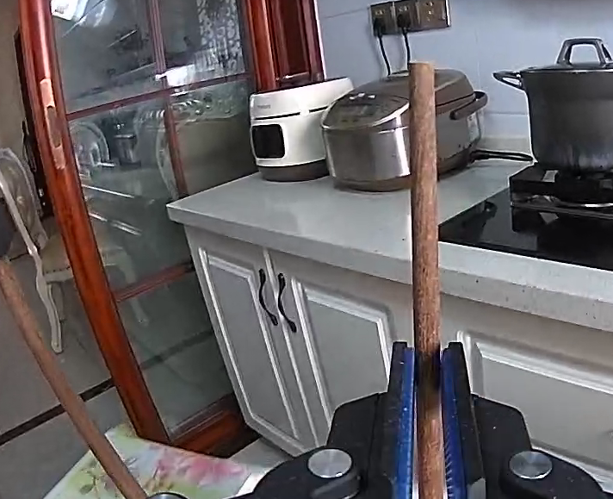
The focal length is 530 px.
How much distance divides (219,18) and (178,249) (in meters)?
0.695

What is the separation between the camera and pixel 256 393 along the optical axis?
1378 millimetres

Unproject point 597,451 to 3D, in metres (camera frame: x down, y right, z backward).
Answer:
(0.278, 0.375, -0.598)

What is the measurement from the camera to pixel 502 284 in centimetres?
59.7

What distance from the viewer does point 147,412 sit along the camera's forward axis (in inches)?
57.86

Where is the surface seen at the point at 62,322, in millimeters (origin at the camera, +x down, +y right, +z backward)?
(402, -1372, -2716)

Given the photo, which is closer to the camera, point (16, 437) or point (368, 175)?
point (368, 175)

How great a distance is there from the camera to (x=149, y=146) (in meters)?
1.433

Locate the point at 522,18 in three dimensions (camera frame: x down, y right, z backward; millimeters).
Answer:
(-514, 458, -1023)

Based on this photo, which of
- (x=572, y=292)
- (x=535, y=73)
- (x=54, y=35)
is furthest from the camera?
(x=54, y=35)

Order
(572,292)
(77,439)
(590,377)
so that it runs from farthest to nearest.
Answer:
1. (77,439)
2. (590,377)
3. (572,292)

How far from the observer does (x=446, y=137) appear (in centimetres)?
102.7

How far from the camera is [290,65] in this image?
5.210 feet

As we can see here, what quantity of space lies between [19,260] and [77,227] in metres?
3.507

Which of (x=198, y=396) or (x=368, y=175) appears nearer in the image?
(x=368, y=175)

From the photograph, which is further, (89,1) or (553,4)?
(89,1)

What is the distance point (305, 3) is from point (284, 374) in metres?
1.061

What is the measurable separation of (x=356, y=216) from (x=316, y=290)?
15.3cm

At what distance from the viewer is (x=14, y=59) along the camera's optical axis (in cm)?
488.0

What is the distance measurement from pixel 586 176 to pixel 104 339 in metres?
1.224

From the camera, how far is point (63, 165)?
122.2 cm

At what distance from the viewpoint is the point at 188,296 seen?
1600 millimetres

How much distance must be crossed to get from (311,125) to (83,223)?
630 mm
